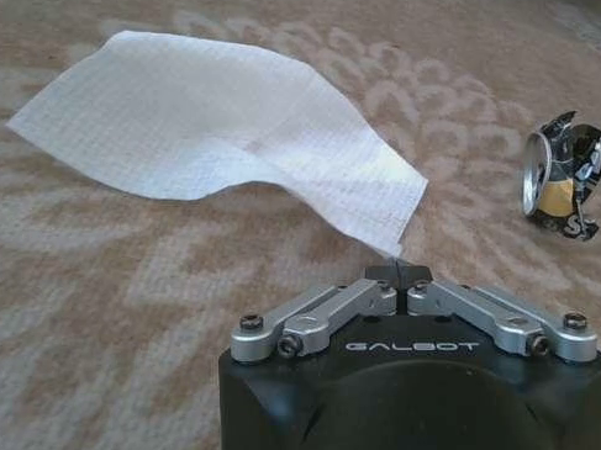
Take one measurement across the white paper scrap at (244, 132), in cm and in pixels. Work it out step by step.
Physical size ≈ 19.2 cm
Opposite edges: (47, 85), (421, 175)
Apparent size = √((421 − 47)² + (175 − 85)²) = 385 px
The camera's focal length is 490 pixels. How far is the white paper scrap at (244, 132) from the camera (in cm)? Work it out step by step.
Distance from the camera = focal length × physical size / apparent size = 490 × 19.2 / 385 = 24.4 cm
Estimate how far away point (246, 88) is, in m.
0.257
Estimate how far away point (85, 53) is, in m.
0.289
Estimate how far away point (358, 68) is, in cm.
39.6
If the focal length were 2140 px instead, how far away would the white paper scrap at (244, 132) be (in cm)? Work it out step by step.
Distance from the camera = focal length × physical size / apparent size = 2140 × 19.2 / 385 = 106.7 cm
